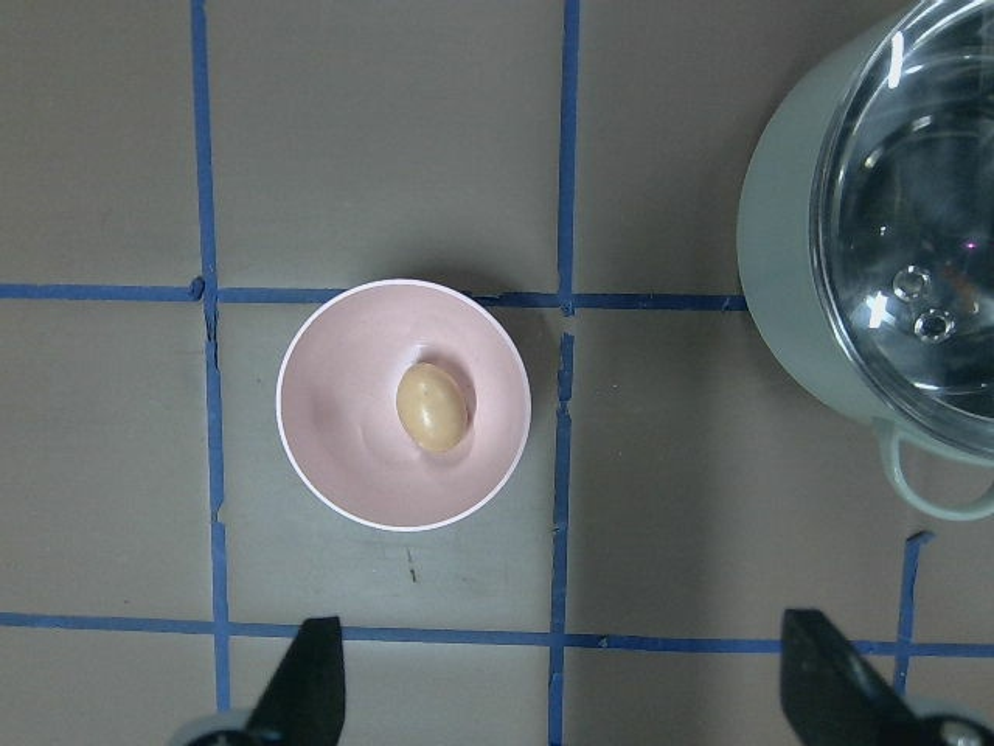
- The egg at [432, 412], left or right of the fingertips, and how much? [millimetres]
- Left 58 mm
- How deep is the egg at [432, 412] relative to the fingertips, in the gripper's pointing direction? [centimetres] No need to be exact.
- 29 cm
